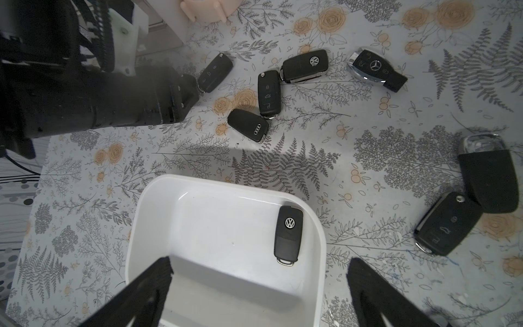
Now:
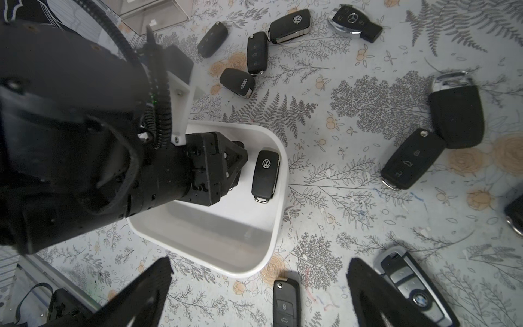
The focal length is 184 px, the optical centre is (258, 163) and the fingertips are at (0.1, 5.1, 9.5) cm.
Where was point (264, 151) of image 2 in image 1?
[287, 208]
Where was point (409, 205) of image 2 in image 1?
[444, 270]
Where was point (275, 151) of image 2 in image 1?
[299, 209]
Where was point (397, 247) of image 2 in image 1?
[437, 317]
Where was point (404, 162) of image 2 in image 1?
[441, 228]
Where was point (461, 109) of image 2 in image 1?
[495, 174]
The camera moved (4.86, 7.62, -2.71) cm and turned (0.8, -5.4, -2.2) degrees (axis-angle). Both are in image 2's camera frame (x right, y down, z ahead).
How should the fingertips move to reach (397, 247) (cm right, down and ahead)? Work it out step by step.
Match in image 1: (437, 317)
Lens distortion: small
Corrected for the turn = (437, 317) rotated by (-0.8, 5.4, 2.2) degrees = (470, 346)
Disparity in y = 346 − 247 = 99 px
Pixels from centre = 346 − 163 = 183 px
Depth = (focal length × move down − pixels from centre × move ahead) ÷ disparity = (184 × 7.62 − 183 × (-2.71)) ÷ 99 = (1402.08 − (-495.93)) ÷ 99 = 1898.01 ÷ 99 = 19.2 cm
Right of the camera ≈ 14.6 cm
Down from the camera ≈ 8.2 cm
From the fingertips = (right, down, depth) − fingertips = (14.6, 8.2, 19.2) − (0.1, 5.1, 9.5) = (14.5, 3.1, 9.7) cm
Between the fingers? no
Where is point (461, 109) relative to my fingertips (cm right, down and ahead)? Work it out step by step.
Match in image 1: (495, 174)
Lens distortion: small
Corrected for the turn = (495, 174) rotated by (-0.8, 5.4, 2.2) degrees = (547, 189)
Disparity in x = 547 − 461 = 86 px
Pixels from centre = 547 − 258 = 289 px
Depth = (focal length × move right − pixels from centre × move ahead) ÷ disparity = (184 × 4.86 − 289 × (-2.71)) ÷ 86 = (894.24 − (-783.19)) ÷ 86 = 1677.43 ÷ 86 = 19.5 cm
Right of the camera ≈ 21.6 cm
Down from the camera ≈ -5.4 cm
From the fingertips = (right, down, depth) − fingertips = (21.6, -5.4, 19.5) − (0.1, 5.1, 9.5) = (21.5, -10.5, 10.0) cm
Between the fingers? no
